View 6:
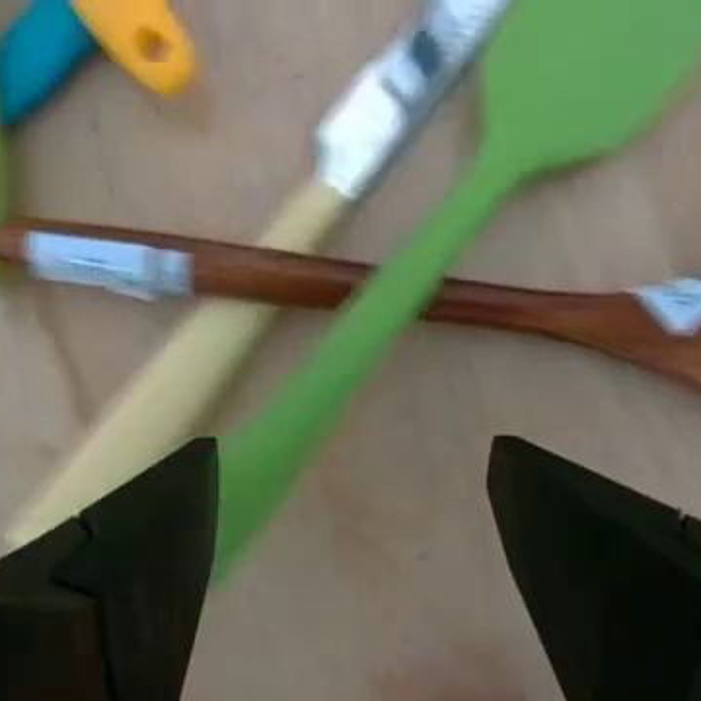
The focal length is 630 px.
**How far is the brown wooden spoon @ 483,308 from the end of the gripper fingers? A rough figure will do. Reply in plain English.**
Straight-line range from the fingertips to the brown wooden spoon @ 483,308: 0.05 meters.

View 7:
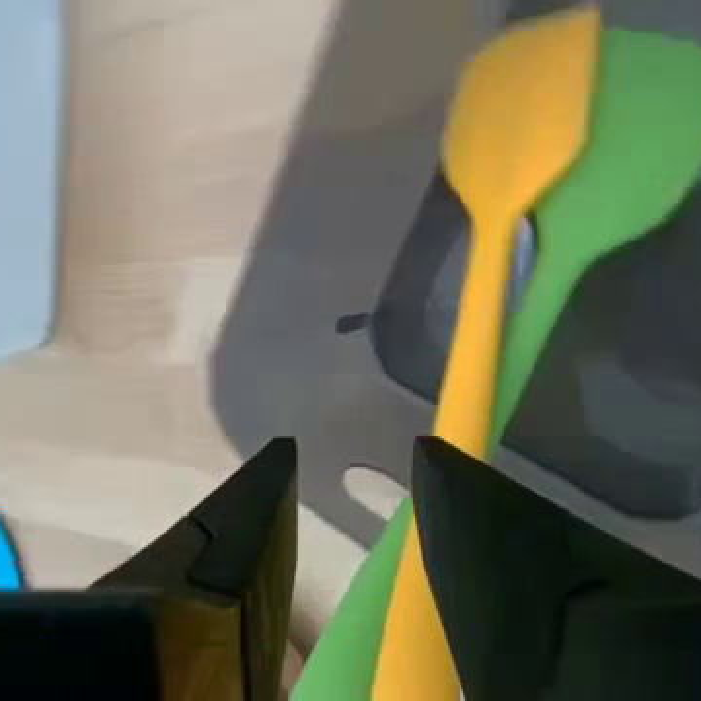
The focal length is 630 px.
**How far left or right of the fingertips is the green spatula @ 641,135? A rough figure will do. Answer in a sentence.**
The side-to-side move that centers the gripper on the green spatula @ 641,135 is 0.08 meters to the right.

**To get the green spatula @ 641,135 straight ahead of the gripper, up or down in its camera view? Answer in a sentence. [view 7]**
For the jaws to point directly at the green spatula @ 641,135, the camera frame direction is up.

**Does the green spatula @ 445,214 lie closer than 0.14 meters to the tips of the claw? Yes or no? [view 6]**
Yes.

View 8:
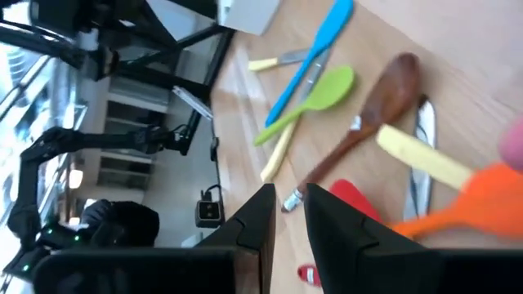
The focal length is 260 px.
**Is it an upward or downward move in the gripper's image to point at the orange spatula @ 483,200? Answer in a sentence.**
Going by the hand-eye camera, the hand must shift toward the orange spatula @ 483,200 down.

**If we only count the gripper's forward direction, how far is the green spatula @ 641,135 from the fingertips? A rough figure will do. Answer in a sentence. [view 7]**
The forward distance from the fingertips along the gripper's pointing direction to the green spatula @ 641,135 is 0.07 meters.

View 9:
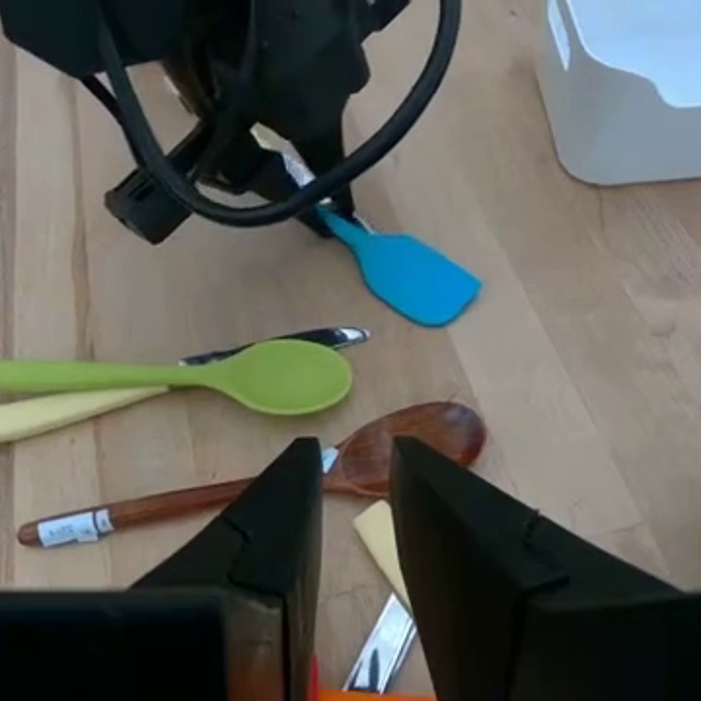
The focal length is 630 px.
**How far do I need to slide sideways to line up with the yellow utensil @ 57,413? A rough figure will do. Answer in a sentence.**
The side offset from the fingertips to the yellow utensil @ 57,413 works out to 0.13 meters to the left.

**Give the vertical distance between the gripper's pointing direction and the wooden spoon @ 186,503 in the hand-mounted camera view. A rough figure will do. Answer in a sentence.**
The gripper-frame vertical offset from the gripper line to the wooden spoon @ 186,503 comes out to 0.12 meters down.

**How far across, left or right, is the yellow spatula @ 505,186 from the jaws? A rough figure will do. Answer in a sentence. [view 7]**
The left/right gap between the gripper fingers and the yellow spatula @ 505,186 measures 0.04 meters to the right.

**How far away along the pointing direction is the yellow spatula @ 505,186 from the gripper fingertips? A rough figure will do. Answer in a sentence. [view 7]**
The fingertips would draw level with the yellow spatula @ 505,186 after a forward move of 0.07 meters.

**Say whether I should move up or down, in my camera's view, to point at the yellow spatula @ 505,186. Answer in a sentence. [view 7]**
For the jaws to point directly at the yellow spatula @ 505,186, the camera frame direction is up.

